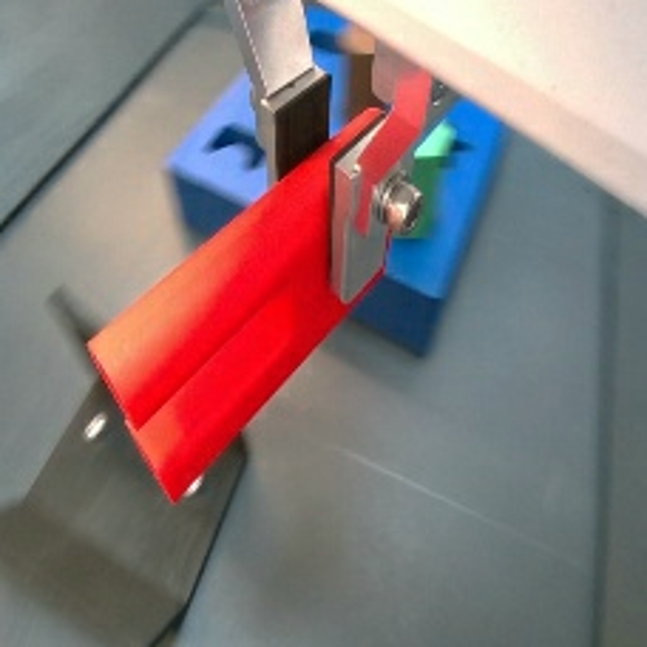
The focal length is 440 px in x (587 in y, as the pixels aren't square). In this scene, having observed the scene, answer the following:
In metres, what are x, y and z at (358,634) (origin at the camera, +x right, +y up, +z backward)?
(0.019, -0.127, -0.239)

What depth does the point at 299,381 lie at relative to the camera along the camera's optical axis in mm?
313

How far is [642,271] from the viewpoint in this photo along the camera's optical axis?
0.33 metres

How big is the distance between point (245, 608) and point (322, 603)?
1.69 inches

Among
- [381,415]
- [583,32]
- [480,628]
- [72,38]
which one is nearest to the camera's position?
[583,32]

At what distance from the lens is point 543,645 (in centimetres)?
23.7

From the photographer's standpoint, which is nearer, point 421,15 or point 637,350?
point 421,15

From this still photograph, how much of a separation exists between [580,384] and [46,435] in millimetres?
368

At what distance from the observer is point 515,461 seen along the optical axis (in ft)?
0.94

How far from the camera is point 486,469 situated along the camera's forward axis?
0.28 m

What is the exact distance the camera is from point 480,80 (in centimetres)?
6.6

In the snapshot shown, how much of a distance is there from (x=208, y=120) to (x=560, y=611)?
0.36 m

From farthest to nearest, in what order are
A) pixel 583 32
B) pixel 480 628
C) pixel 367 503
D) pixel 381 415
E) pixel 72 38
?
pixel 72 38 > pixel 381 415 > pixel 367 503 > pixel 480 628 > pixel 583 32

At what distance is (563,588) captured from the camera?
9.84 inches

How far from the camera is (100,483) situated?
27.0 cm

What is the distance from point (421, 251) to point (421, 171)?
44 millimetres

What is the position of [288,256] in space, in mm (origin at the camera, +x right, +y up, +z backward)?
(-11, 15, -134)

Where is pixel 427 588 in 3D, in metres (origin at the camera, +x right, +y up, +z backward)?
(0.058, -0.112, -0.249)

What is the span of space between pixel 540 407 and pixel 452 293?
3.48 inches

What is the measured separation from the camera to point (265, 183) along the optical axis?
336 mm

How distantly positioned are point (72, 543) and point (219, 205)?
0.661ft

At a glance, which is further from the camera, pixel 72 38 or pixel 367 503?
pixel 72 38

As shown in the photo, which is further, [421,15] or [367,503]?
[367,503]
